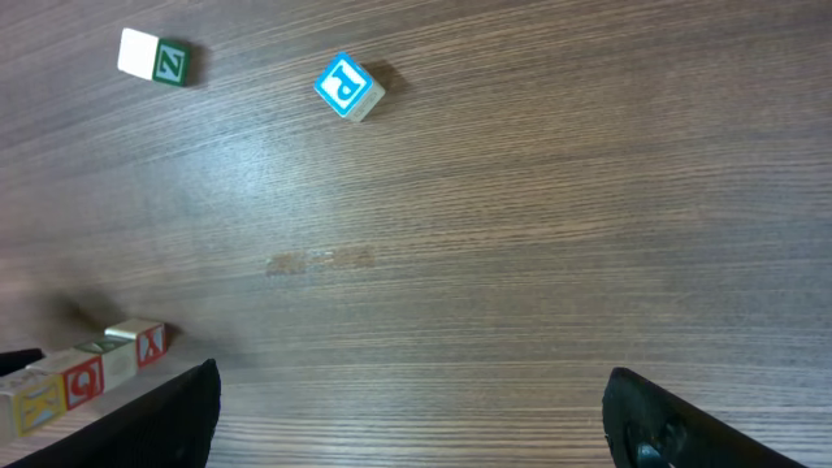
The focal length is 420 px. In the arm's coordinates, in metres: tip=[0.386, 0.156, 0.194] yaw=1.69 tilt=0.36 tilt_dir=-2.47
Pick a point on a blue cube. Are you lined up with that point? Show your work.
Blue cube: at (346, 86)
Spot straight below the gripper: (471, 249)
Offset right in the picture ≈ -0.078 m
Offset up in the picture ≈ 0.106 m
Picture right, in the arm's axes = (cos(yaw), sin(yaw)) = (cos(1.69), sin(1.69)) = (-0.119, 0.993)
Picture up, in the arm's axes = (-sin(yaw), cos(yaw)) = (-0.993, -0.119)
Move = offset right · picture right + offset up · picture up = -0.078 · (-0.119, 0.993) + 0.106 · (-0.993, -0.119) = (-0.096, -0.090) m
Goal = tip + move = (0.386, 0.156) + (-0.096, -0.090) = (0.290, 0.066) m
Distance to move = √((-0.096)² + (-0.090)²) = 0.132 m
Lined up (within 0.02 m)? 0.132 ≥ 0.02, so no
